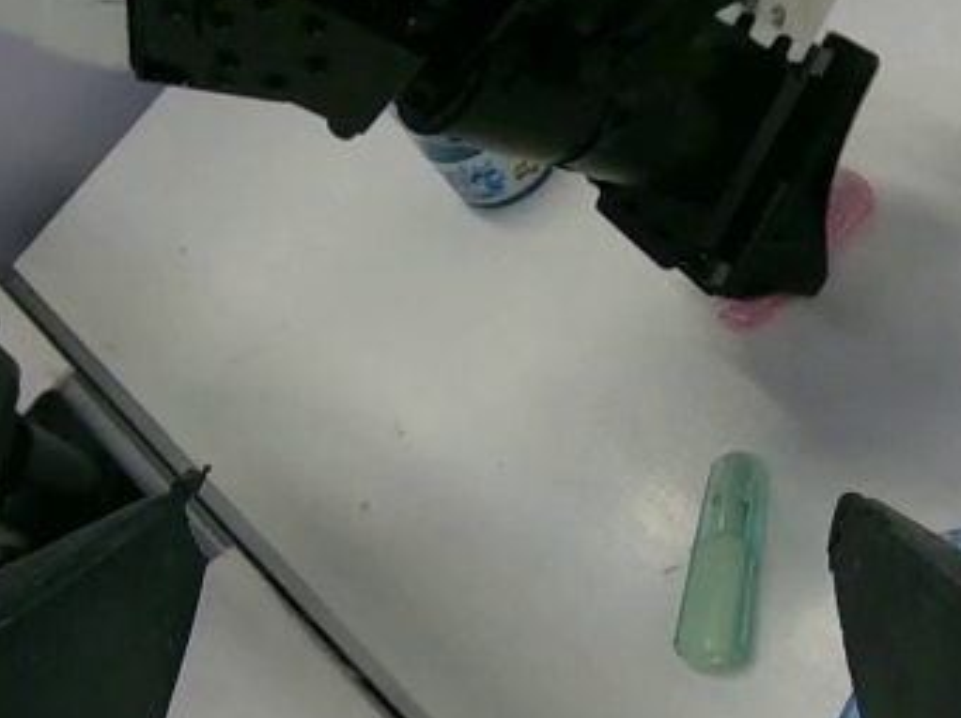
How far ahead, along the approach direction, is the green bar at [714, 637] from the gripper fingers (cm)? about 10.7 cm
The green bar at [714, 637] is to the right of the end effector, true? yep
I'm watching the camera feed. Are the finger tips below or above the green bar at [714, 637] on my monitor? above
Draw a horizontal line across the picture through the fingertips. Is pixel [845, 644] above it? nope
